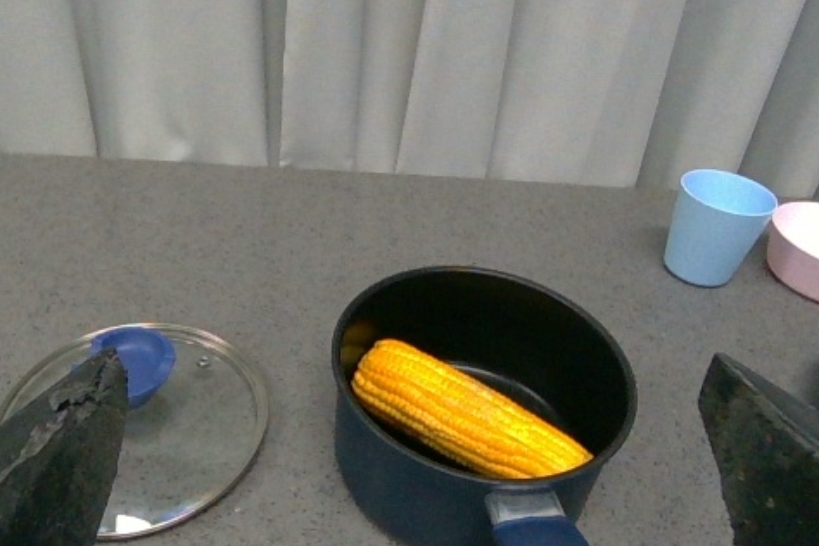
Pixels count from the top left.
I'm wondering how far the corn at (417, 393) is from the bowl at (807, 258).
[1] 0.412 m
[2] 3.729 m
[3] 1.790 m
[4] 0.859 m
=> 1
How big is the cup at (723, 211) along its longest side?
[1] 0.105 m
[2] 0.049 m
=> 1
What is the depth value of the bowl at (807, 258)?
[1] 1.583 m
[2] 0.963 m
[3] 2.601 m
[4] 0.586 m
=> 4
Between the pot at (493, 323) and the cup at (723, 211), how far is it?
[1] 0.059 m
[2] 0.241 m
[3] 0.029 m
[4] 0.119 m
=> 2
